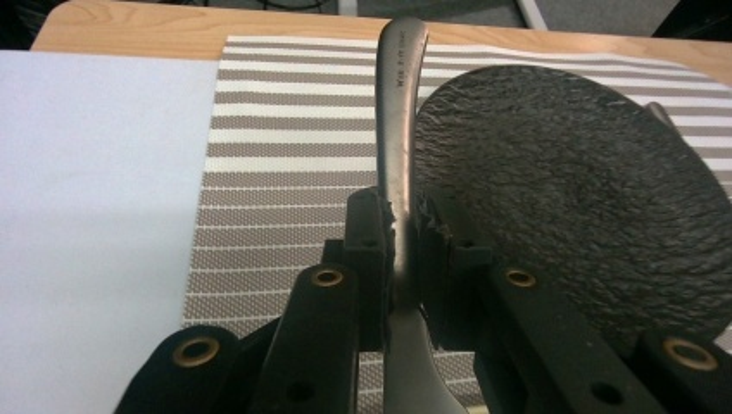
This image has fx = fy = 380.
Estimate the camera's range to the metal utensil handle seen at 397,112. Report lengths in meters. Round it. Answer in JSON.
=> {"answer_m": 0.11}
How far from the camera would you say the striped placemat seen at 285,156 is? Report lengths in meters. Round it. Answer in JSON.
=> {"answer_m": 0.24}
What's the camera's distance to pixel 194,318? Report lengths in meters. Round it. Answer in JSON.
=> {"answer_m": 0.18}
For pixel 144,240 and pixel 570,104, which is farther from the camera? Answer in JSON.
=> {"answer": "pixel 570,104"}
